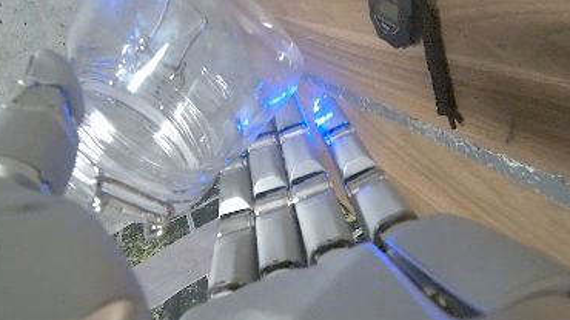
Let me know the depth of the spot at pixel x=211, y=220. approximately 82.7 cm
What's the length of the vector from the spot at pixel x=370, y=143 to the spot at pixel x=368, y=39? approximately 14.5 cm
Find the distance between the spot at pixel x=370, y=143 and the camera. approximately 50.7 cm
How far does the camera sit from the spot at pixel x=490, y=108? approximately 28.9 cm
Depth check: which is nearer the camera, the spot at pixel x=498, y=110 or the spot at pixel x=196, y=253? the spot at pixel x=498, y=110
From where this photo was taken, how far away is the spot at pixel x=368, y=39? approximately 41.1 cm
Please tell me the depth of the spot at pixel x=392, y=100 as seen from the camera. approximately 41.4 cm
